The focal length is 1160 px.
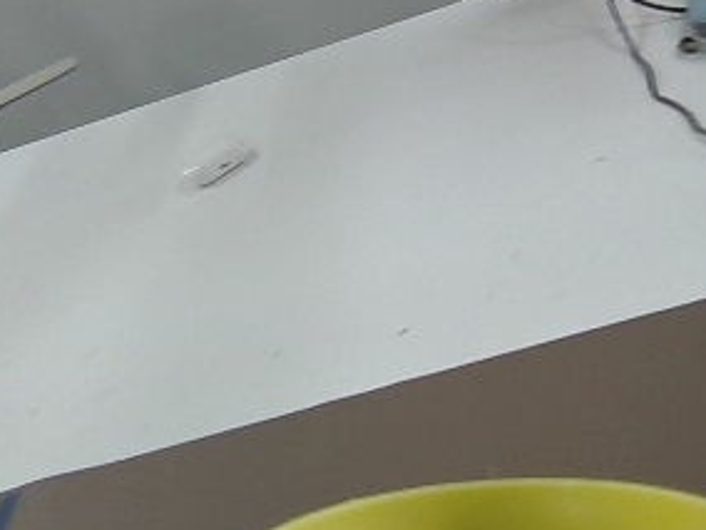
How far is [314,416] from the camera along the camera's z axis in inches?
22.10

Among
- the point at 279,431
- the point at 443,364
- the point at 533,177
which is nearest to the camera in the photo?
the point at 279,431

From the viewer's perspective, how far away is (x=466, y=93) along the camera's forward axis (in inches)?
39.78

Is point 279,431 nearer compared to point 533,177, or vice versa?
point 279,431

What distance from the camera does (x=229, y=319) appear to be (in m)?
0.866

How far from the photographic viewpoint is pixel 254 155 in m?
1.075

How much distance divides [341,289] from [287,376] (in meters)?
0.087

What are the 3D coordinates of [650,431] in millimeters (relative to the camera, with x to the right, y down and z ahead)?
(120, 67, 471)

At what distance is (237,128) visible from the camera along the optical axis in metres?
1.142

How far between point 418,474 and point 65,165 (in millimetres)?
819

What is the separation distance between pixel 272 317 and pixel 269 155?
25.5 centimetres

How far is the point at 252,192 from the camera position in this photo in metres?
1.017

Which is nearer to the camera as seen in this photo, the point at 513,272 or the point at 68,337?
the point at 513,272

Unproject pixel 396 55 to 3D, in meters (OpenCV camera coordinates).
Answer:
(0.043, -0.207, 1.132)

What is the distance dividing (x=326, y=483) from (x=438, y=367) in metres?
0.220

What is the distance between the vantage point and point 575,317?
0.713 m

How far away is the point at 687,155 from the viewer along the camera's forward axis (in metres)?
0.801

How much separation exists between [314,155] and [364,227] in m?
0.153

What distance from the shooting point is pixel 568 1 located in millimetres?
1080

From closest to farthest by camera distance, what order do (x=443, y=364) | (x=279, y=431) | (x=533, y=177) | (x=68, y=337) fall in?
(x=279, y=431) → (x=443, y=364) → (x=533, y=177) → (x=68, y=337)

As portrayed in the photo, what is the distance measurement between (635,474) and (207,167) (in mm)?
698

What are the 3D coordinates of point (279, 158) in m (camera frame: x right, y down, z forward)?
(-0.066, -0.097, 1.049)
